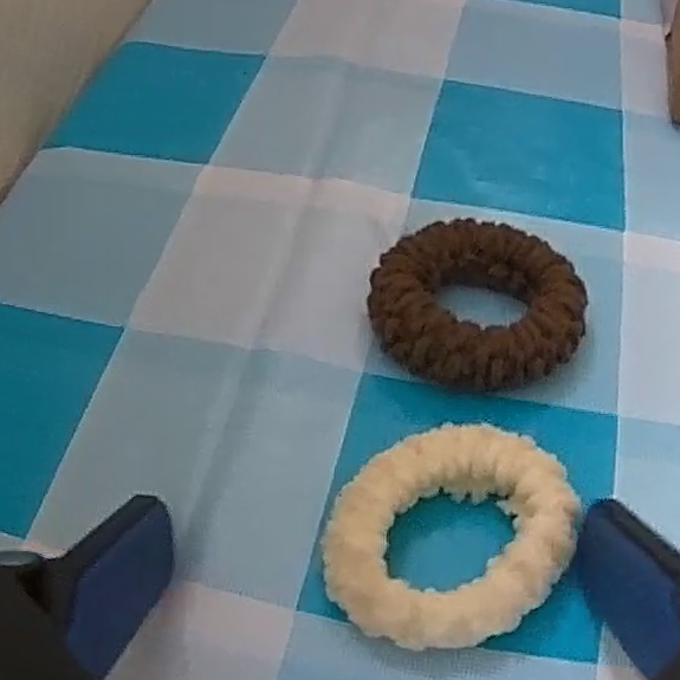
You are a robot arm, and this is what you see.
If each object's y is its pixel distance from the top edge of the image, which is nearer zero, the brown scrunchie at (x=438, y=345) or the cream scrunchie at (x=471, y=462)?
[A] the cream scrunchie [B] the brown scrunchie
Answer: [B]
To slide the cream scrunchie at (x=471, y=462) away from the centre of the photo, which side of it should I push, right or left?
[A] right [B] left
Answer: [B]
